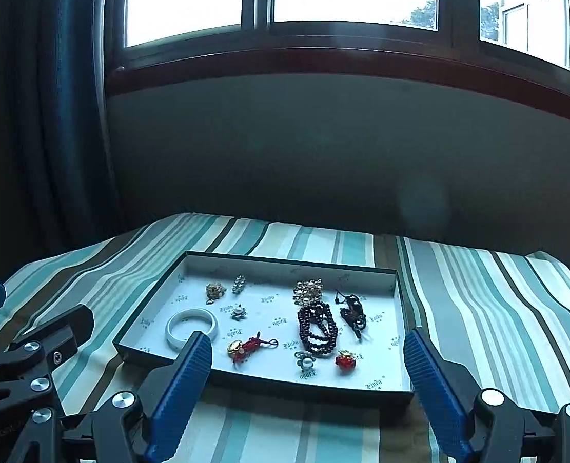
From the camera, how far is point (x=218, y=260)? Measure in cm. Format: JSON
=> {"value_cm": 48.1}
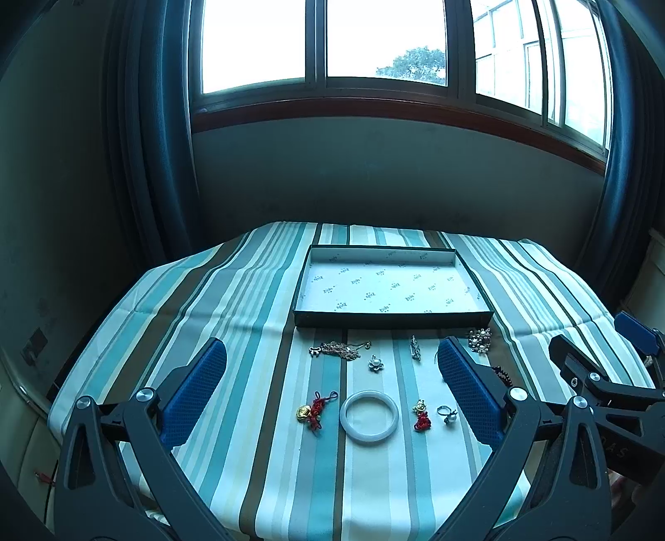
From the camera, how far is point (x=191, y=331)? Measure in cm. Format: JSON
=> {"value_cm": 37.5}
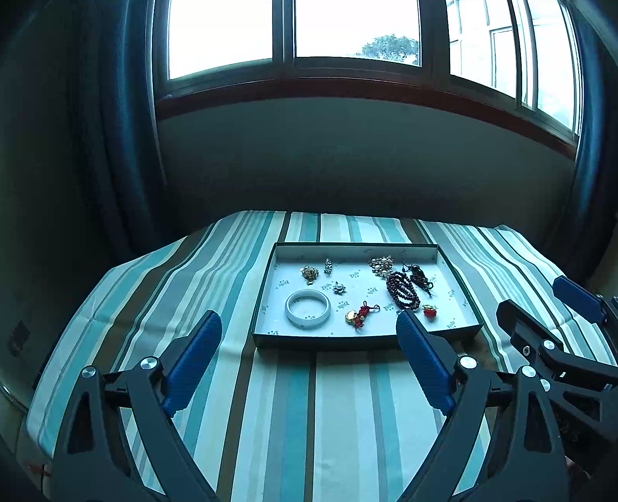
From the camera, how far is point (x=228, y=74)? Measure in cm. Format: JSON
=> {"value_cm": 68.2}
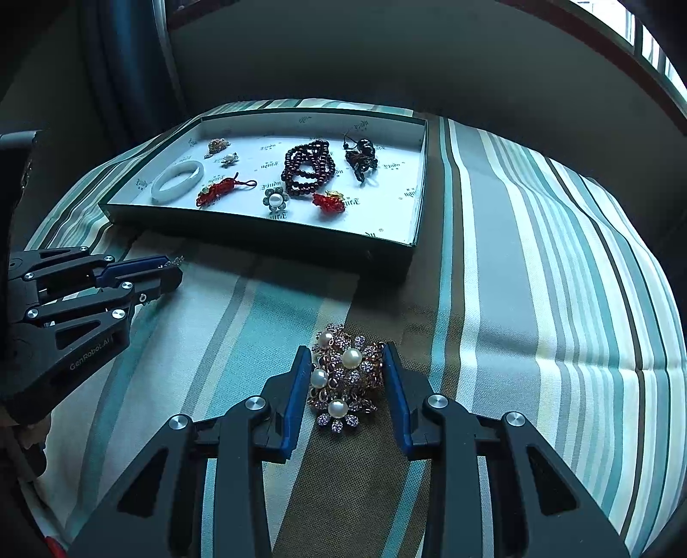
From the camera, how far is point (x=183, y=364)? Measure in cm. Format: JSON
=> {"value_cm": 13.3}
